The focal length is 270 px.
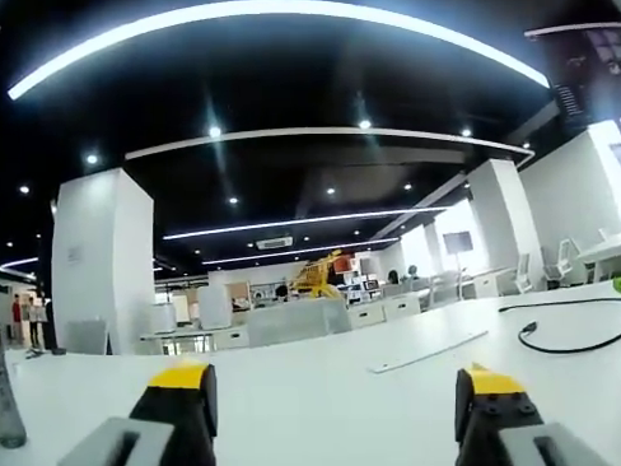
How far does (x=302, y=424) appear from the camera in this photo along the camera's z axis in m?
0.284

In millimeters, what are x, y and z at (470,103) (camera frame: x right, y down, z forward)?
(1998, -1678, 2701)

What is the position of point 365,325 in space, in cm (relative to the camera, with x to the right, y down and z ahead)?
(51.0, 86.2, 237.0)

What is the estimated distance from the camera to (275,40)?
1841mm

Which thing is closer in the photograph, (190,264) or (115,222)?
(115,222)

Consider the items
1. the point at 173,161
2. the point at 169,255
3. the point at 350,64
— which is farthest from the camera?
the point at 169,255

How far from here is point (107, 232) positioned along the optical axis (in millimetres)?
2181

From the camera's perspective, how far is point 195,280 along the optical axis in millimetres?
5772

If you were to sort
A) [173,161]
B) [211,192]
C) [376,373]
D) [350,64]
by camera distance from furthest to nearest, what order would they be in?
[211,192] > [173,161] > [350,64] > [376,373]

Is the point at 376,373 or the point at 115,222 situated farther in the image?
the point at 115,222

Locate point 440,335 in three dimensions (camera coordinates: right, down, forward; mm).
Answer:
(339, 269, 609)

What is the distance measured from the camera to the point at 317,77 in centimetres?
233.6

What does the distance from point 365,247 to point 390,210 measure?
101.4 centimetres

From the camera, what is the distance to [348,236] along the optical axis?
5920 millimetres

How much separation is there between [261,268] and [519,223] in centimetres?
504.1

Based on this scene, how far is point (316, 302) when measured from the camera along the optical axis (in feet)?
3.782

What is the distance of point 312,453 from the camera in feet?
0.680

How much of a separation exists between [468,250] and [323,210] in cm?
295.3

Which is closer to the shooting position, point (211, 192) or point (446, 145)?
point (446, 145)

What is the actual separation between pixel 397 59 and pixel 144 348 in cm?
398.3

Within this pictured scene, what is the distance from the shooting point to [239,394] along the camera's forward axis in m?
0.433

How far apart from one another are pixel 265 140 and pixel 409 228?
4071 millimetres

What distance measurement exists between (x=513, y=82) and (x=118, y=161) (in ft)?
15.798
